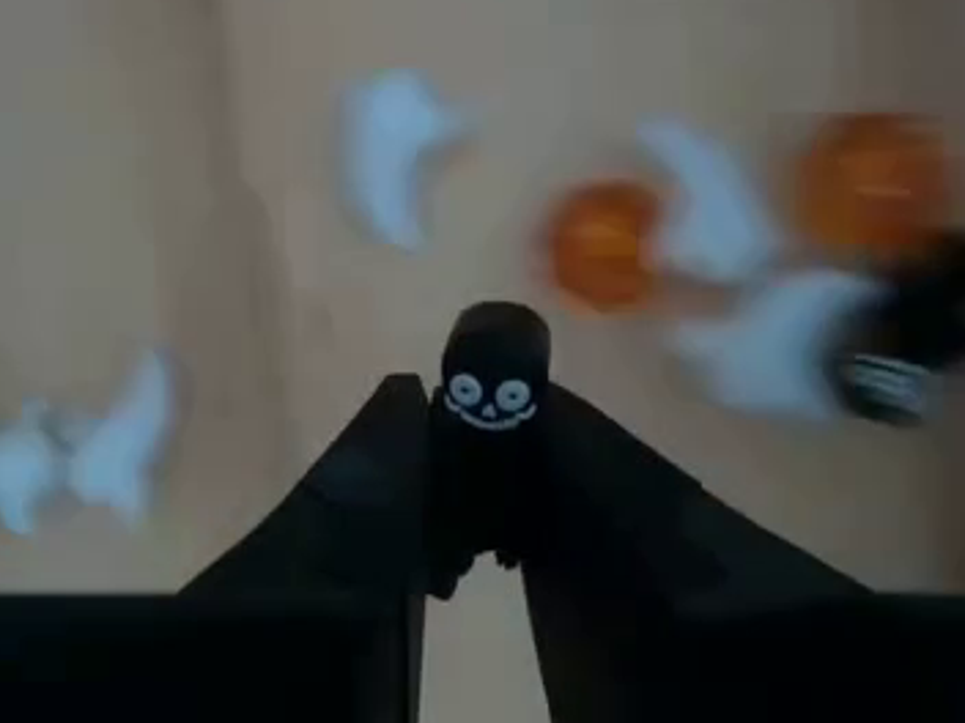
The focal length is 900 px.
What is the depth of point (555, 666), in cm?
8.5
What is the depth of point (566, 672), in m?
0.082
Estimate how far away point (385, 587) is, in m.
0.061
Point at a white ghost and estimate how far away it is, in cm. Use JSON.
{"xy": [716, 236], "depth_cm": 15.4}
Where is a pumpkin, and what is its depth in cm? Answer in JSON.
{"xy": [607, 212], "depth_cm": 15.6}
